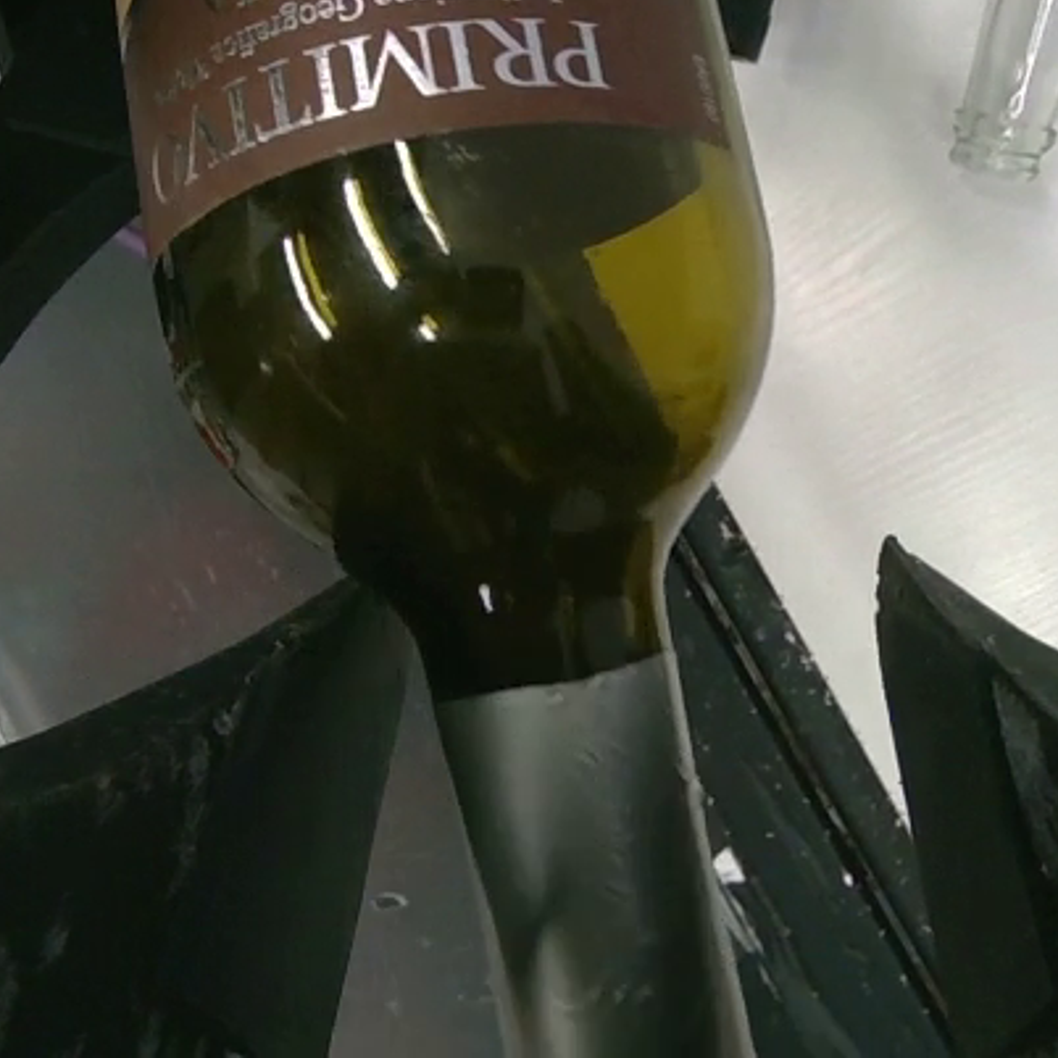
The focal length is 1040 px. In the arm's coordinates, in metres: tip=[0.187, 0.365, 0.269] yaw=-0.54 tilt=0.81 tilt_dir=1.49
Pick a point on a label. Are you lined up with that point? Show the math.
Label: pixel (359, 6)
Going straight down, the gripper lands at: (643, 568)
Gap right in the picture ≈ -0.004 m
Gap up in the picture ≈ 0.067 m
Picture right, in the arm's axes = (cos(yaw), sin(yaw)) = (cos(-0.54), sin(-0.54)) = (0.858, -0.514)
Picture up, in the arm's axes = (-sin(yaw), cos(yaw)) = (0.514, 0.858)
Move = gap right * picture right + gap up * picture up = -0.004 * (0.858, -0.514) + 0.067 * (0.514, 0.858) = (0.031, 0.060) m
Goal = tip + move = (0.187, 0.365) + (0.031, 0.060) = (0.218, 0.425) m
Distance to move = sqrt(0.031^2 + 0.060^2) = 0.068 m
Lined up (within 0.02 m)? 0.068 >= 0.02, so no
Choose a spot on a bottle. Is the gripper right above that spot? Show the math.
Bottle: pixel (453, 227)
Going straight down, the gripper lands at: (643, 568)
Gap right in the picture ≈ 0.006 m, ignoring height (the point only appears left of the landing spot because of the viewpoint)
Gap up in the picture ≈ 0.047 m
Picture right, in the arm's axes = (cos(yaw), sin(yaw)) = (cos(-0.54), sin(-0.54)) = (0.858, -0.514)
Picture up, in the arm's axes = (-sin(yaw), cos(yaw)) = (0.514, 0.858)
Move = gap right * picture right + gap up * picture up = 0.006 * (0.858, -0.514) + 0.047 * (0.514, 0.858) = (0.029, 0.037) m
Goal = tip + move = (0.187, 0.365) + (0.029, 0.037) = (0.216, 0.402) m
Distance to move = sqrt(0.029^2 + 0.037^2) = 0.047 m
Lined up (within 0.02 m)? 0.047 >= 0.02, so no
